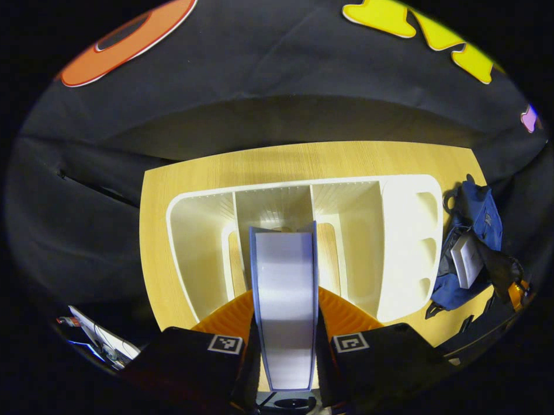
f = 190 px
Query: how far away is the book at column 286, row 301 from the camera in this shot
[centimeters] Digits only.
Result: 10
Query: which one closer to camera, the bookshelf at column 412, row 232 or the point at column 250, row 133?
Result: bookshelf at column 412, row 232
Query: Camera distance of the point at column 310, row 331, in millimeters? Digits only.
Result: 89
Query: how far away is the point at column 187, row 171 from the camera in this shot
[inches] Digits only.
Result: 15
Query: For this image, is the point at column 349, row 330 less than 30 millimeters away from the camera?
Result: no
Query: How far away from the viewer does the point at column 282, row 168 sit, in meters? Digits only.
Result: 0.37
